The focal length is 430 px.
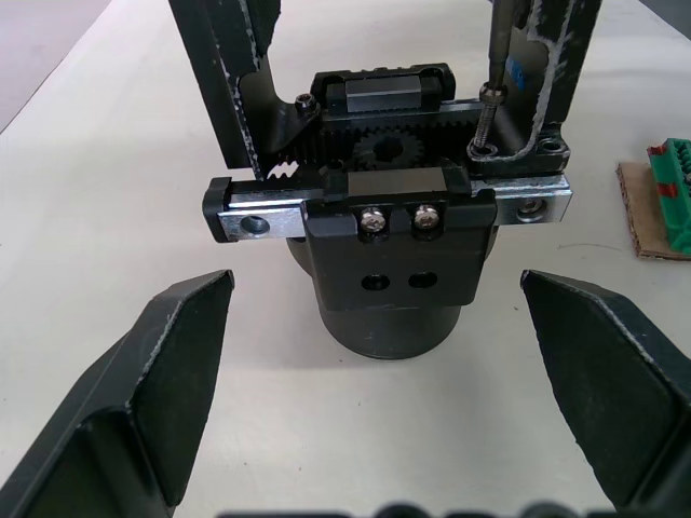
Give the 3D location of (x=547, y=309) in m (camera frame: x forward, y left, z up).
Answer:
(0.089, -0.043, -0.011)

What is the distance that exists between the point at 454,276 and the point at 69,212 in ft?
0.582

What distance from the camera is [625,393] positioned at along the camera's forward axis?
6.7 centimetres

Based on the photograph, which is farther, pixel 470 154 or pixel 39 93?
pixel 39 93

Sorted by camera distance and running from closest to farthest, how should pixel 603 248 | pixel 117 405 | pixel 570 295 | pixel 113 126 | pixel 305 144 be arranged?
pixel 117 405 → pixel 570 295 → pixel 305 144 → pixel 603 248 → pixel 113 126

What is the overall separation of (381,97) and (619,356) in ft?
0.253

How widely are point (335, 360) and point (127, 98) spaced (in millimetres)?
215

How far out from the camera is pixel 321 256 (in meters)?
0.086

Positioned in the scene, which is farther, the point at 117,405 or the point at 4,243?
the point at 4,243

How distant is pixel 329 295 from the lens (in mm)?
96

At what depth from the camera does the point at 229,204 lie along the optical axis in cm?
9.0

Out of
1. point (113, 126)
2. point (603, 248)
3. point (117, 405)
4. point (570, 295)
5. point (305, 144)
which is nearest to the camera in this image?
point (117, 405)

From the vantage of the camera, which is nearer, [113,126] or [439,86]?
[439,86]

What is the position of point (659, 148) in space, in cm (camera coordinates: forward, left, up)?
(16.9, -12.6, 4.4)

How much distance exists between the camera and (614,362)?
0.069m

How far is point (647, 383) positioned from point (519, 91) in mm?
56

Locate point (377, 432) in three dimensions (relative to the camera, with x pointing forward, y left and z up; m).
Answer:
(0.118, -0.009, -0.049)

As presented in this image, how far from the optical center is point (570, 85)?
7.3cm

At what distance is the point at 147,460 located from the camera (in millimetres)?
62

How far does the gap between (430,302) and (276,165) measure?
0.047m

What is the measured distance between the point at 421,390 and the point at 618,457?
60 millimetres

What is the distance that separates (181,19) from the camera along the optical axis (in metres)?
0.068

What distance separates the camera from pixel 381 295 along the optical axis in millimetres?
95
